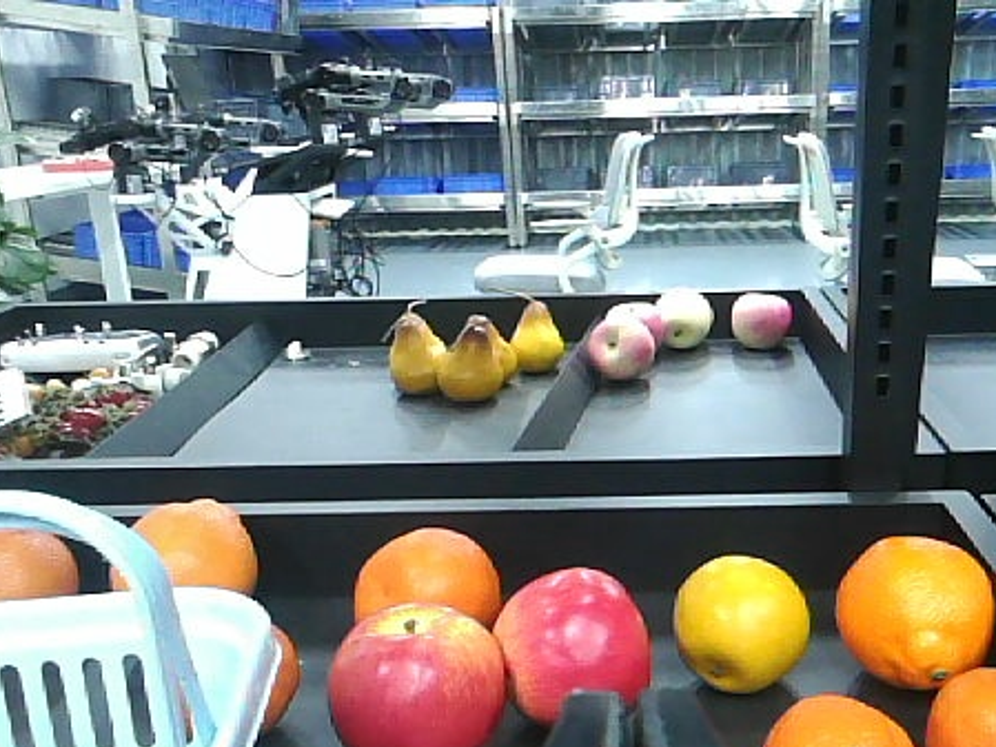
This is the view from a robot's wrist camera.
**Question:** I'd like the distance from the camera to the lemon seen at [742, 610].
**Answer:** Approximately 65.4cm.

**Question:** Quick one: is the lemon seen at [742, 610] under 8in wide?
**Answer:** yep

